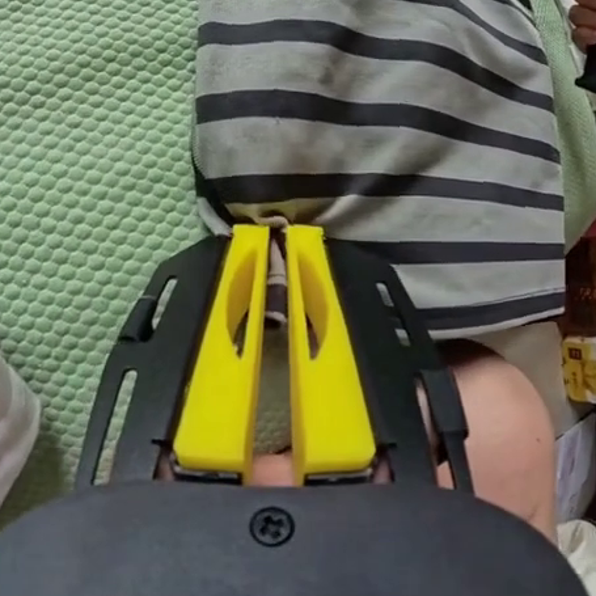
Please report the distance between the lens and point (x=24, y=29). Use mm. Roughly 122 mm.
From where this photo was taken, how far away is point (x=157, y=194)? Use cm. Roughly 16.4 cm.
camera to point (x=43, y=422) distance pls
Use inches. Roughly 5.9 in.
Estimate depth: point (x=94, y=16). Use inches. Roughly 5.4 in.
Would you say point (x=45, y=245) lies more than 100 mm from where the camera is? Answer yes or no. Yes.
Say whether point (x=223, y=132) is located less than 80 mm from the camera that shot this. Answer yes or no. No.
